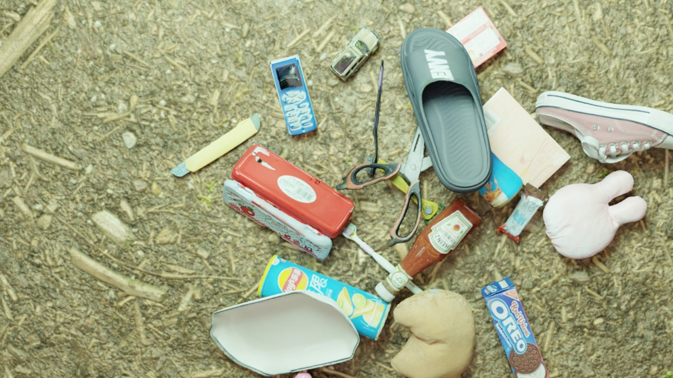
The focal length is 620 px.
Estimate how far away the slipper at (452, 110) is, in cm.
91.2
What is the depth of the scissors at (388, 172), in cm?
99.7
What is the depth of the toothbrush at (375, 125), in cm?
101.3
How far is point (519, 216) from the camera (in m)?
0.990
